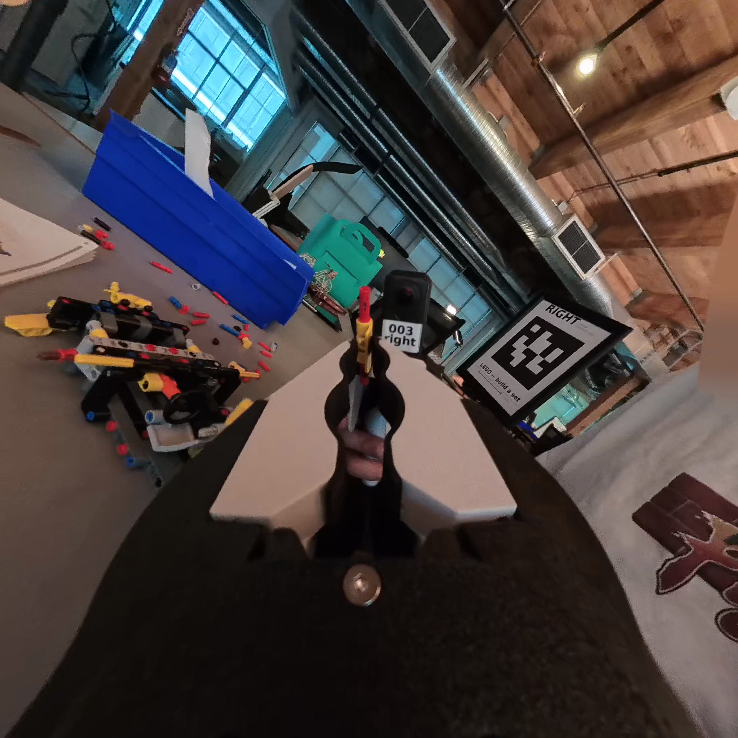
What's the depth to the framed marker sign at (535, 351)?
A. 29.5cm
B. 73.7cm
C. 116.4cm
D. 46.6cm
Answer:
B. 73.7cm
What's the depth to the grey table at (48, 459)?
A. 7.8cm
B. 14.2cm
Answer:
B. 14.2cm
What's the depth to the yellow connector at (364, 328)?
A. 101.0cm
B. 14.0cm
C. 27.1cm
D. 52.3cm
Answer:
B. 14.0cm
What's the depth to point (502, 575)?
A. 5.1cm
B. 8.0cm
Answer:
A. 5.1cm
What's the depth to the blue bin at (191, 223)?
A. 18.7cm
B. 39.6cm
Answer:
B. 39.6cm
